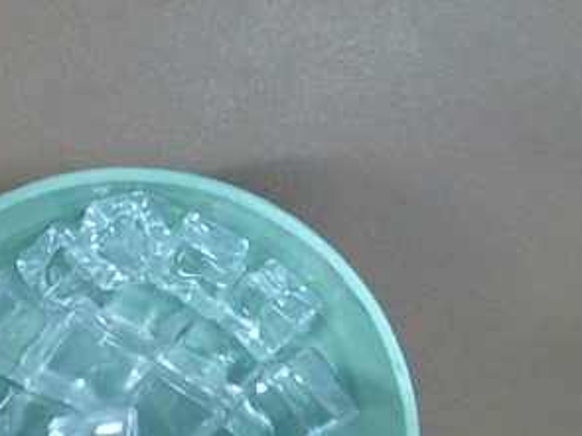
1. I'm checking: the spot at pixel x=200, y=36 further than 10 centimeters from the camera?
yep
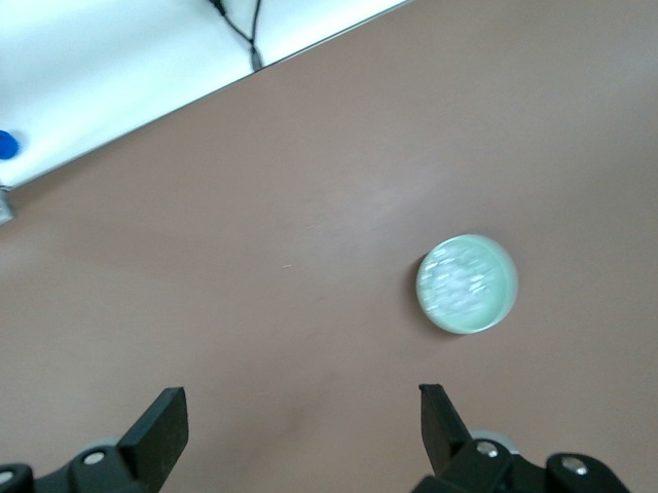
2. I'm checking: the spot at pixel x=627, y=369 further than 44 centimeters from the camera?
yep
